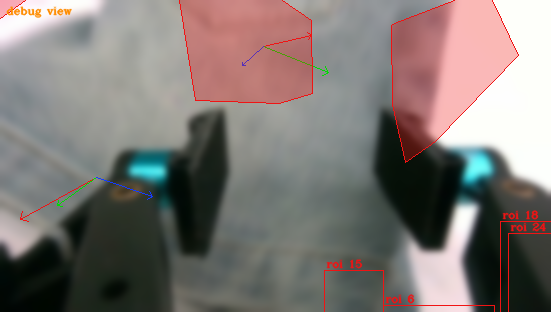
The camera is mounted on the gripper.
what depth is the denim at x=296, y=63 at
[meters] around 0.146 m
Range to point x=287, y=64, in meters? around 0.146 m
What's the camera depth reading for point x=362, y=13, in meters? around 0.150 m
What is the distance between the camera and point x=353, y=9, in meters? around 0.151 m
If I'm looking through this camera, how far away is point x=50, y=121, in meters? around 0.142 m
